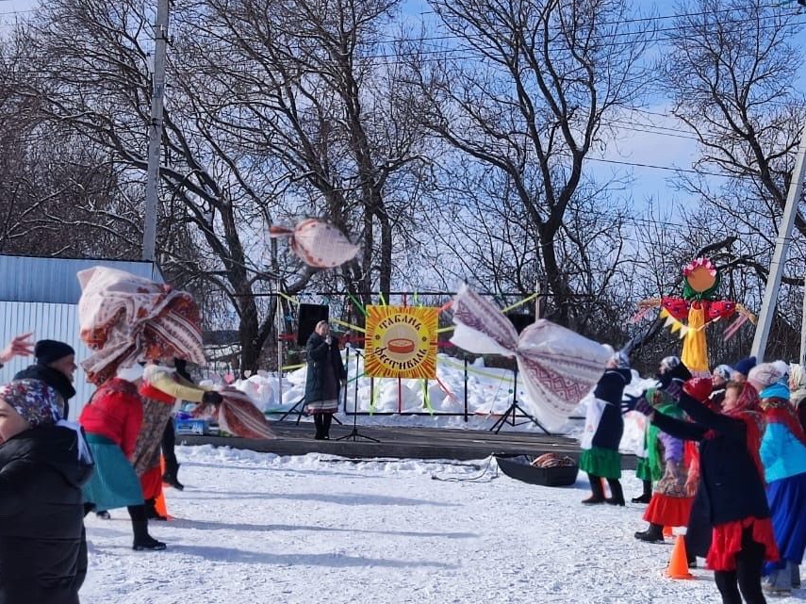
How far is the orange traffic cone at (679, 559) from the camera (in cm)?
883.6
